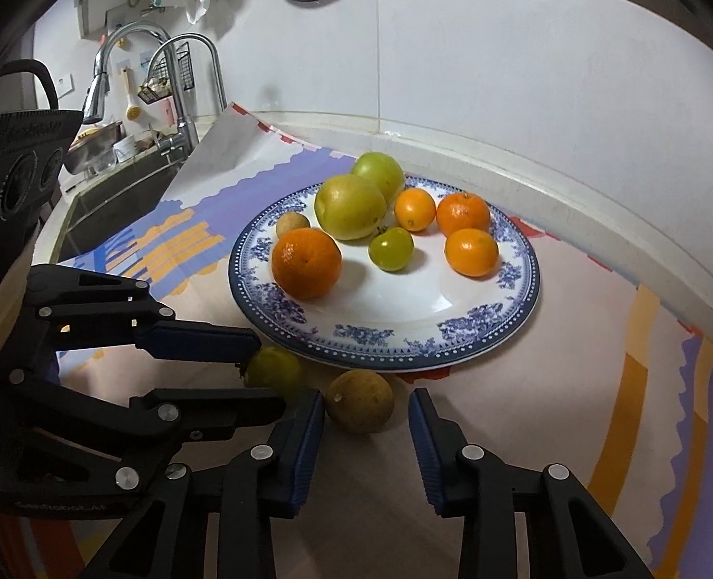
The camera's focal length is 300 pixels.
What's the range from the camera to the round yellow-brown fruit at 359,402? 10.8 cm
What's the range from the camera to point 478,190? 25.3 cm
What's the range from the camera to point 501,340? 13.4 cm
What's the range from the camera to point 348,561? 7.8 cm
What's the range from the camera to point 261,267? 19.2 cm
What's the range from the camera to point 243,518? 4.8 cm
